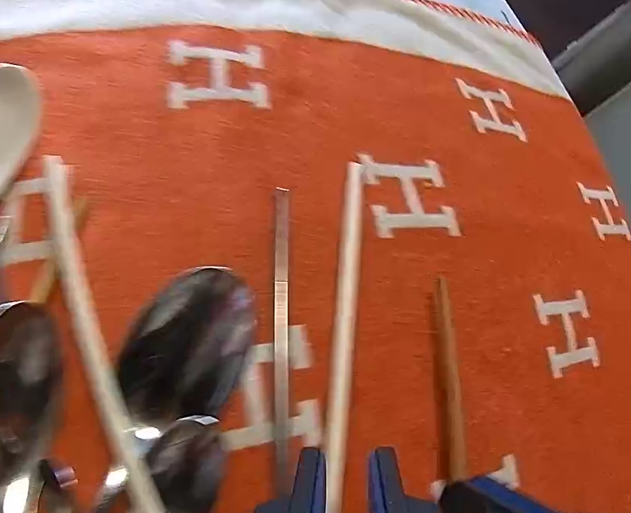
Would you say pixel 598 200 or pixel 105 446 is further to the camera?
pixel 598 200

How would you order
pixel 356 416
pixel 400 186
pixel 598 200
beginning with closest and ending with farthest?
pixel 356 416, pixel 400 186, pixel 598 200

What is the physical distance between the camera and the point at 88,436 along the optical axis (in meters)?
0.131

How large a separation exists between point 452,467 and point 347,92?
187 mm

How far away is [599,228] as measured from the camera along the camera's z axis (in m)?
0.278

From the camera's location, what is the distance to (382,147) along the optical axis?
0.227 metres

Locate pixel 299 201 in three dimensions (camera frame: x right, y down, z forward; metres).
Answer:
(-0.007, -0.023, 0.196)

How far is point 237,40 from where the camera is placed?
226 millimetres

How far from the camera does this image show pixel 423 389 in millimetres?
180

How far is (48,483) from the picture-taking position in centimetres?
11.2

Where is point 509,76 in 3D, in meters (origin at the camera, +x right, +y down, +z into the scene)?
(0.140, -0.141, 0.314)

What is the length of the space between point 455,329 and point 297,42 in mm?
172

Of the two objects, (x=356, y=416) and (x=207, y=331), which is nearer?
(x=207, y=331)

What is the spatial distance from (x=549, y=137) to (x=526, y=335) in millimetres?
165

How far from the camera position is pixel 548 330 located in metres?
0.220

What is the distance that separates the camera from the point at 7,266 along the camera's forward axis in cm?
14.3

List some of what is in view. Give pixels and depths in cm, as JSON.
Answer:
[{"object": "red-banded pale chopstick", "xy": [344, 316], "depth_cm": 17.9}, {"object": "flat metal chopstick", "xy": [281, 316], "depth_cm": 17.1}]

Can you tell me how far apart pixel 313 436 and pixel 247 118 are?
0.453 ft
